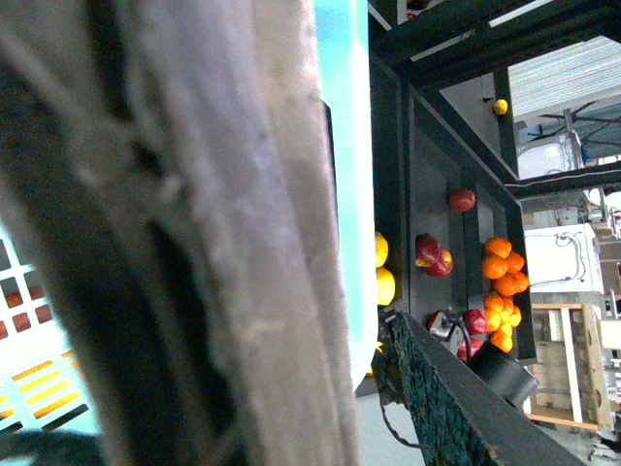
- Tell me the distance from the camera to the point at (517, 414).
A. 10 centimeters B. 14 centimeters C. 19 centimeters D. 7 centimeters
- D
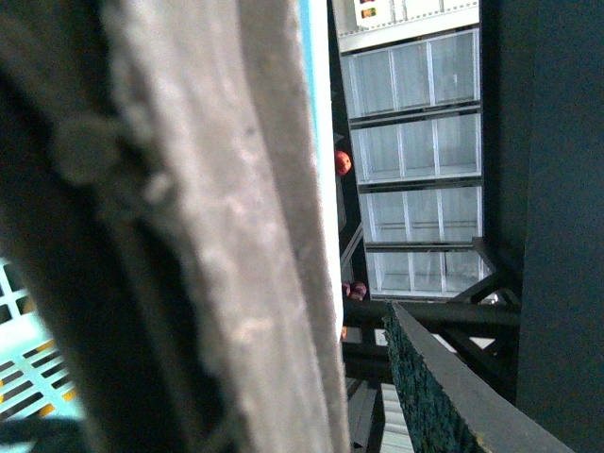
- Tell me the distance from the camera to the point at (425, 418).
A. 5 centimeters B. 8 centimeters
- B
